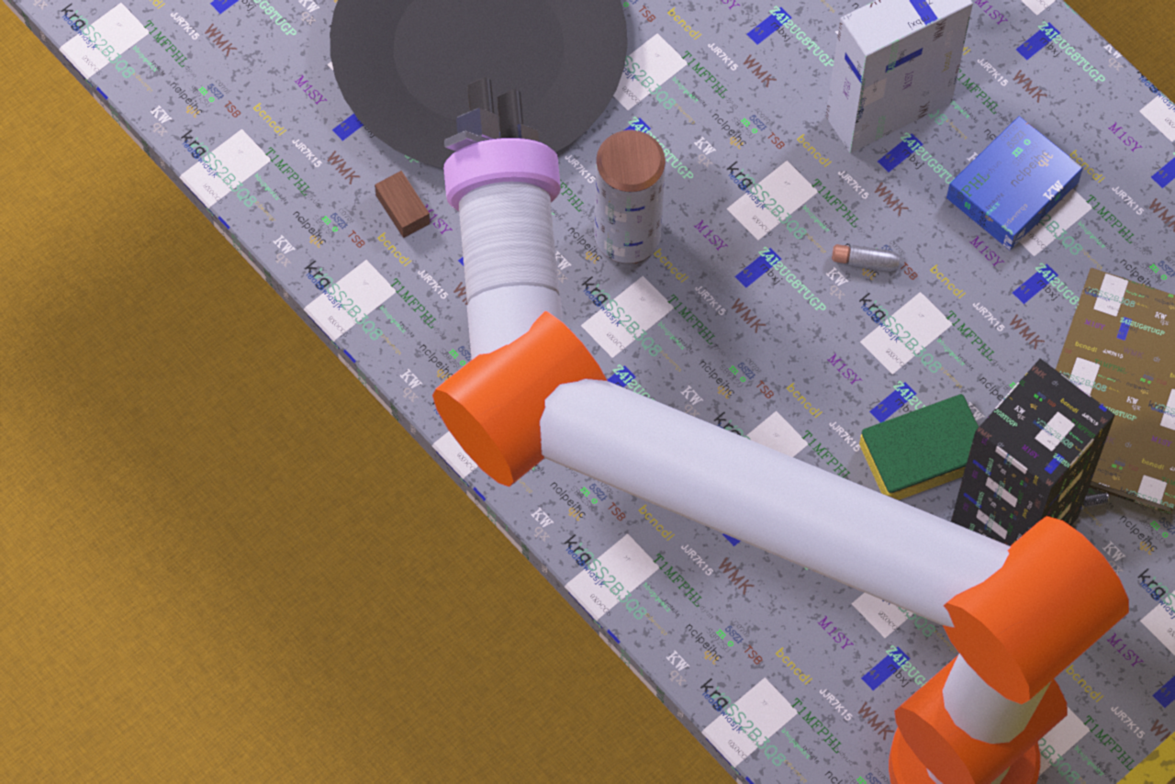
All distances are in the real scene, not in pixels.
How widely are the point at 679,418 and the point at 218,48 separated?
702 mm

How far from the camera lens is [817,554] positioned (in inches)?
94.45

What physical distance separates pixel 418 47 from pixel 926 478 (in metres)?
0.556

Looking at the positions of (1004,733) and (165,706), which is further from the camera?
(165,706)

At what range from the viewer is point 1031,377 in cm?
263.2

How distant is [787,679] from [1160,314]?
16.71 inches

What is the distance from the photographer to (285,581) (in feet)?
11.365

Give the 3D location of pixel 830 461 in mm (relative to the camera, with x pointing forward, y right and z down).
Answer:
(2823, 189, 54)

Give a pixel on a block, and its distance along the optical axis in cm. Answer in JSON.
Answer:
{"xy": [402, 204], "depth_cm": 288.8}

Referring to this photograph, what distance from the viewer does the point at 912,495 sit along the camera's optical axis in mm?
2810

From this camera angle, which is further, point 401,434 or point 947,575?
point 401,434

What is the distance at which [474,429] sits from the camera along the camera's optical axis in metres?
2.461

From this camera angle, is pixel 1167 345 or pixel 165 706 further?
pixel 165 706

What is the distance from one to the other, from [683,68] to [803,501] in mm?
659

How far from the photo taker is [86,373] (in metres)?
3.549

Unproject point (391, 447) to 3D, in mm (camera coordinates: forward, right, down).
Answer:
(3521, -190, 54)

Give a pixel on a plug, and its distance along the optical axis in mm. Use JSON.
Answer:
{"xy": [866, 257], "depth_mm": 2876}

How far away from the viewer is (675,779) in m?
3.388

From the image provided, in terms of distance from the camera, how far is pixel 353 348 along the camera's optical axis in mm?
2858
